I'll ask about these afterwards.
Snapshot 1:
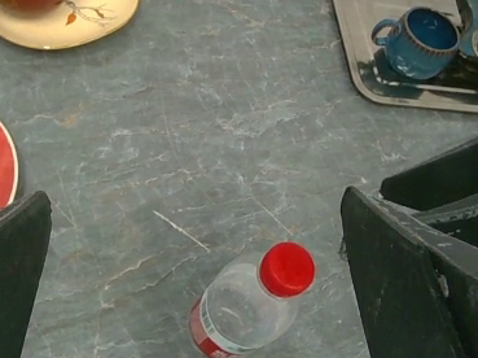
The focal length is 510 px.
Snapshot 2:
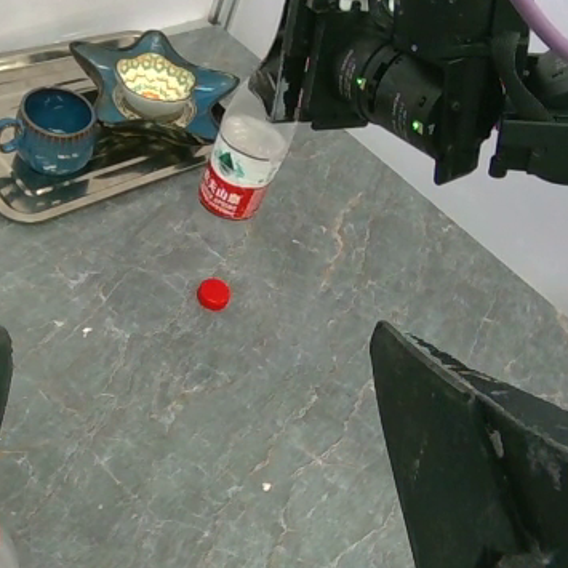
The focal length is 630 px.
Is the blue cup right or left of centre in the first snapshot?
right
